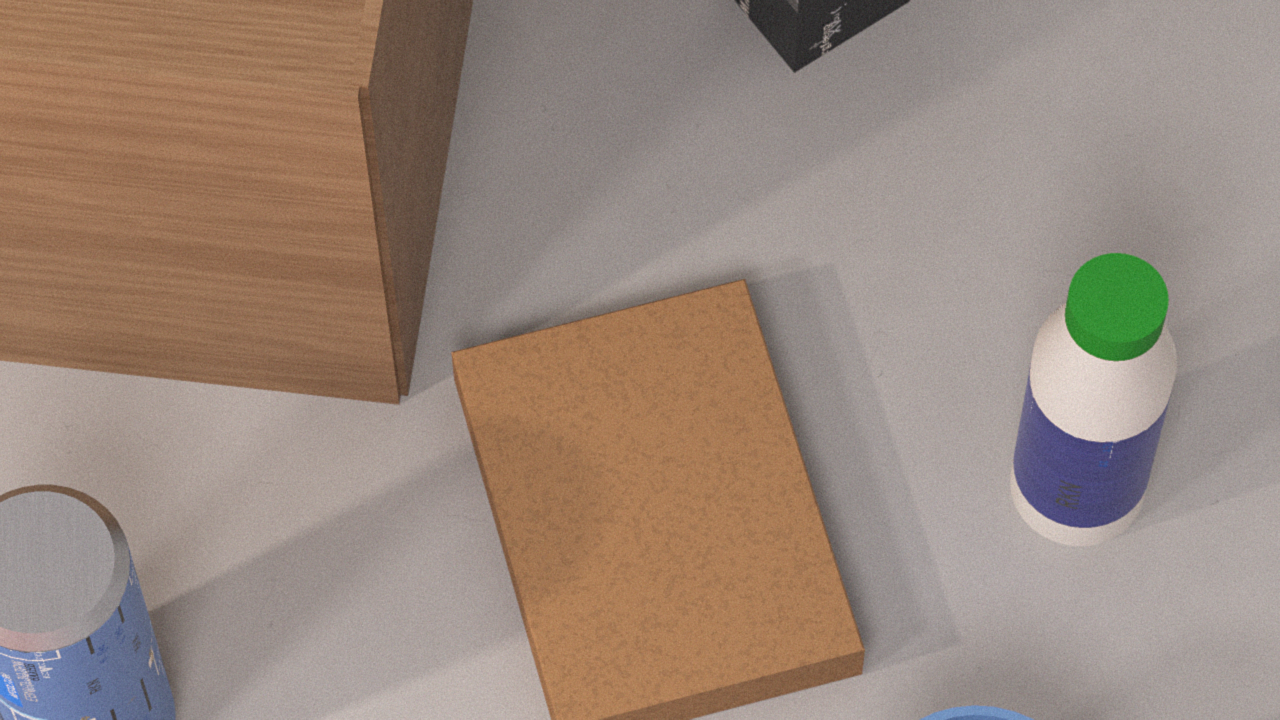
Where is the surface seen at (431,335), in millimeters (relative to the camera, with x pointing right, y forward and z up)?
(-70, 1387, 8)

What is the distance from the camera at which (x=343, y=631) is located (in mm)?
1340

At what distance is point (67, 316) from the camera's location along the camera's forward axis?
1.346 m

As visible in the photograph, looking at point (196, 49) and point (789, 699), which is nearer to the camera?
point (196, 49)

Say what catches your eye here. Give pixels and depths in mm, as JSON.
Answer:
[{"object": "box", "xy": [657, 511], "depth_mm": 1333}]

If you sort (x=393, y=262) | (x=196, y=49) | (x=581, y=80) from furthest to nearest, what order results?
(x=581, y=80), (x=393, y=262), (x=196, y=49)

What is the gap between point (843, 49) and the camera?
1.434 m

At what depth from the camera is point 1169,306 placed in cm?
139.0

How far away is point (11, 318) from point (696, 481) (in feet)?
0.755

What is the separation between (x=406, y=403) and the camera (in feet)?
4.513

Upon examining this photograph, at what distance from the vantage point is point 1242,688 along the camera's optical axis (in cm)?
133.0

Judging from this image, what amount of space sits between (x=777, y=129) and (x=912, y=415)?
4.59 inches

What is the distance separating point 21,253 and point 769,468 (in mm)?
249

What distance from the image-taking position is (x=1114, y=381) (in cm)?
125.3

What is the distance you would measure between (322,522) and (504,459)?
6.6 centimetres

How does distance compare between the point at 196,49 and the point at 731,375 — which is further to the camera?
the point at 731,375

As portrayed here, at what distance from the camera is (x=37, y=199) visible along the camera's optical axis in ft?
4.175

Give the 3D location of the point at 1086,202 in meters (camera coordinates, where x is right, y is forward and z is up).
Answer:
(0.152, 1.407, 0.054)
